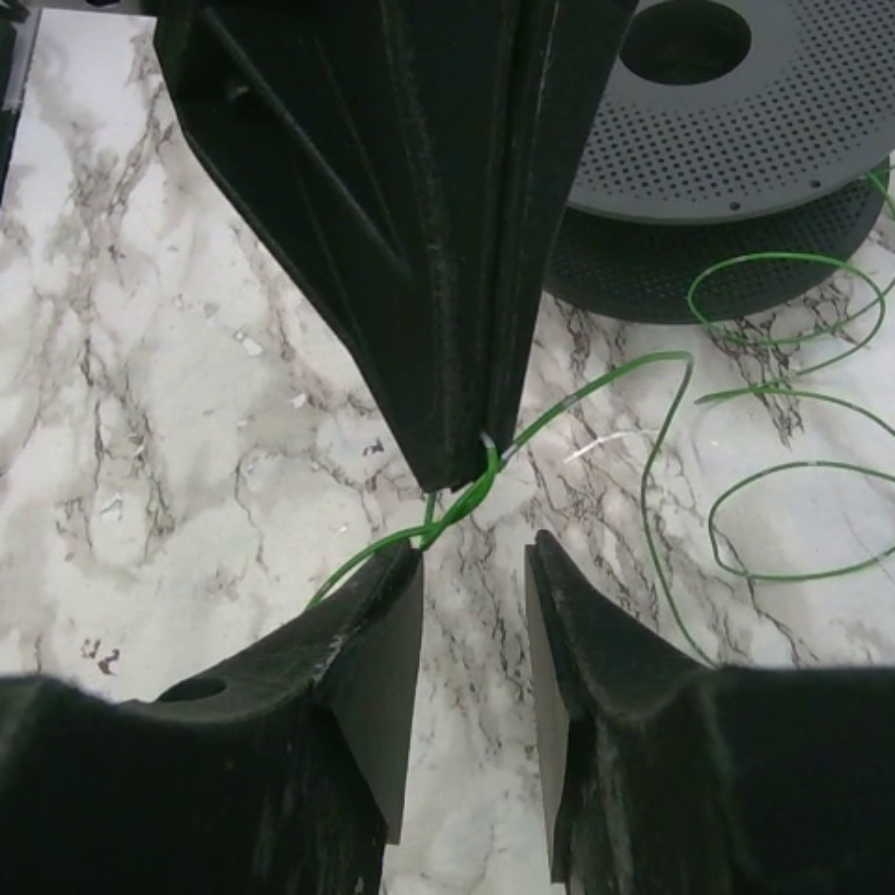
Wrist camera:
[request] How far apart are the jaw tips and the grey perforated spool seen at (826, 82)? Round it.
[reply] roughly 25 cm
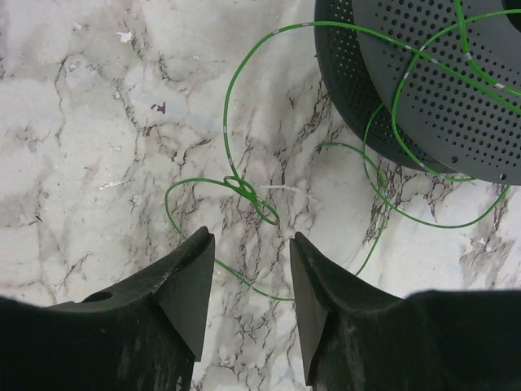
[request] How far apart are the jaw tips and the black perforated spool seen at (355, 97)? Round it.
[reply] roughly 13 cm
